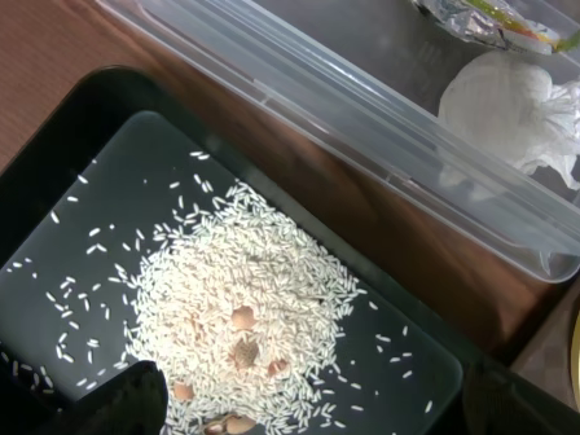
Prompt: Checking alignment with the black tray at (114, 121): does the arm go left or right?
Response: Left.

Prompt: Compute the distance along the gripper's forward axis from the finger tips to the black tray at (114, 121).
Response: About 16.8 cm.

